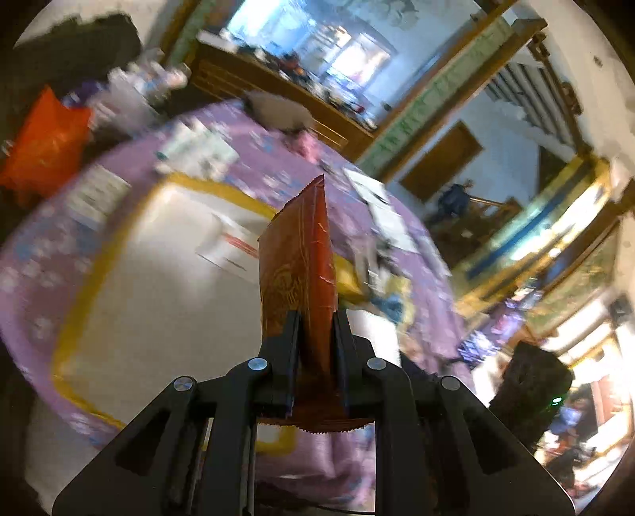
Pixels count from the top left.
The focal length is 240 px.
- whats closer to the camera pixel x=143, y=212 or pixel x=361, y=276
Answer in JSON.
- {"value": "pixel x=143, y=212"}
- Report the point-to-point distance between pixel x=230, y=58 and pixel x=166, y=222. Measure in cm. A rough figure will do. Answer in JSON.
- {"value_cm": 122}
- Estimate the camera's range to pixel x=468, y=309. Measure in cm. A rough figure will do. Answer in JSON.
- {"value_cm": 206}
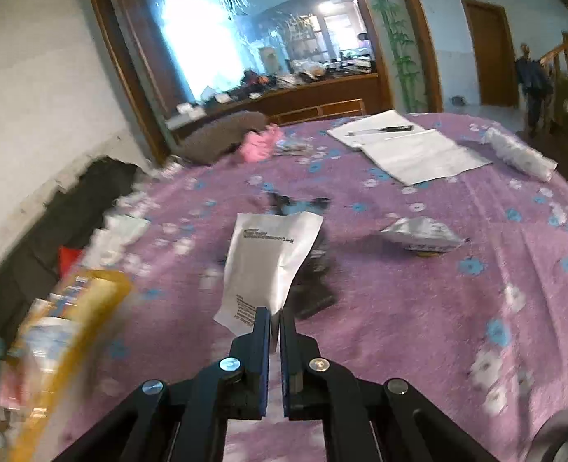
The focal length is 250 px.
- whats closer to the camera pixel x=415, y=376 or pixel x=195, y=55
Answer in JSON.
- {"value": "pixel x=415, y=376"}
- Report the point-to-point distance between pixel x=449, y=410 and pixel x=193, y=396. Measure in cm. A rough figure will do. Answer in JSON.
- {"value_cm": 14}
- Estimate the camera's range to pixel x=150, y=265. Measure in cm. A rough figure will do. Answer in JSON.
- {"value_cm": 29}
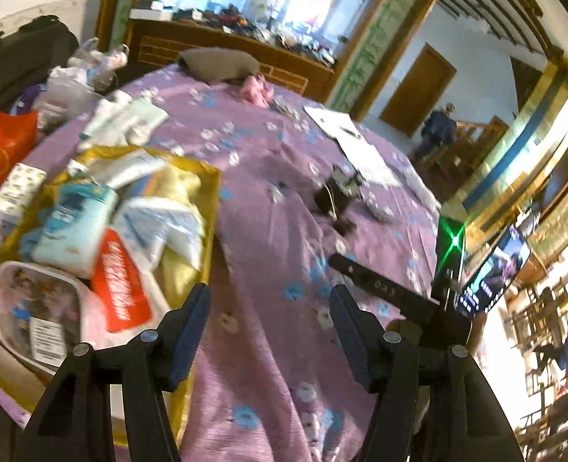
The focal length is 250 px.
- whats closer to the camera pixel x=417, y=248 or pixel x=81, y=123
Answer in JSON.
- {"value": "pixel x=81, y=123"}
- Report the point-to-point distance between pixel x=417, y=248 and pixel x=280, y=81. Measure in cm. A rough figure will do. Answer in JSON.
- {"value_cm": 106}
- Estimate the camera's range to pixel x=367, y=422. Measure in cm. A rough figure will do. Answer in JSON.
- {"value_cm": 18}
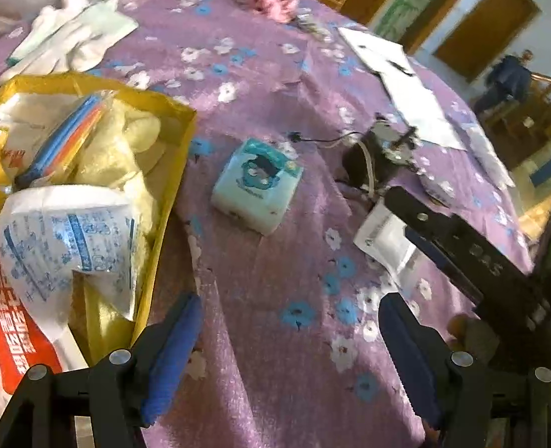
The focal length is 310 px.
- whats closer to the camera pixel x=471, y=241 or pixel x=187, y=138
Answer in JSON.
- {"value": "pixel x=471, y=241"}
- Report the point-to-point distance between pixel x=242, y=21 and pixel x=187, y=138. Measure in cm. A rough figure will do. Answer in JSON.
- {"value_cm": 30}
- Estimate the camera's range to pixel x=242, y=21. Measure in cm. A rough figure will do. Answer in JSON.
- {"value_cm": 38}
